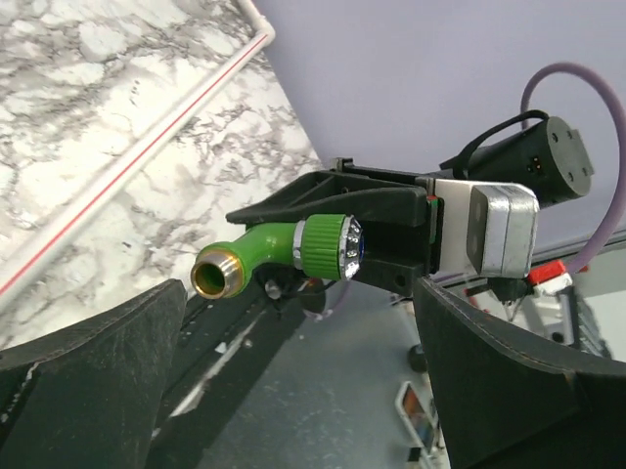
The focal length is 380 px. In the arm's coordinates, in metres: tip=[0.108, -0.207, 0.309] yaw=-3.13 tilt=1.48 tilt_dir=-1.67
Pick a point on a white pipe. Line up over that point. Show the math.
White pipe: pixel (26, 264)
Spot straight below the gripper: (20, 382)
Error right in the picture ≈ -0.035 m
Error up in the picture ≈ 0.086 m
Picture right, in the arm's axes = (cos(yaw), sin(yaw)) = (cos(-3.13), sin(-3.13)) = (-1.000, -0.012)
Picture up, in the arm's axes = (-sin(yaw), cos(yaw)) = (0.012, -1.000)
Move = error right × picture right + error up × picture up = -0.035 × (-1.000, -0.012) + 0.086 × (0.012, -1.000) = (0.036, -0.086) m
Goal = tip + move = (0.108, -0.207) + (0.036, -0.086) = (0.144, -0.293) m
Distance to move = √(0.036² + (-0.086)²) = 0.093 m
Lined up already (within 0.02 m)? 0.093 ≥ 0.02, so no
